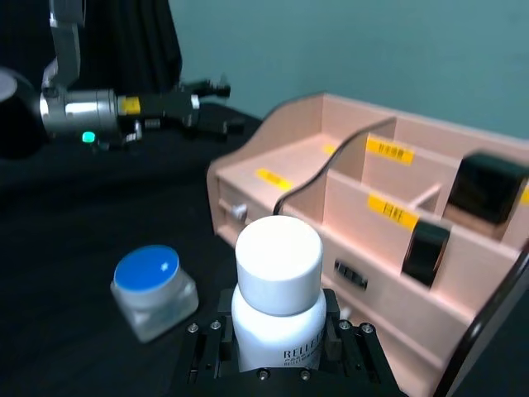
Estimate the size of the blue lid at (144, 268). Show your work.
Physical span ≈ 5.4 cm
Endpoints: (114, 279), (177, 258)
Span in pixels = sqrt((177 - 114)^2 + (279 - 258)^2) = 66 px
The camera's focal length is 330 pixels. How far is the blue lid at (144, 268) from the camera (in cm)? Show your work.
Distance = focal length * physical span / span in pixels = 330 * 5.4 / 66 = 27.0 cm
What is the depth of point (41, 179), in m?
0.538
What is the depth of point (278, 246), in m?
0.124
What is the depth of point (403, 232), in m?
0.262
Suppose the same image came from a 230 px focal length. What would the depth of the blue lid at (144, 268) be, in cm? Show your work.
Distance = focal length * physical span / span in pixels = 230 * 5.4 / 66 = 18.8 cm
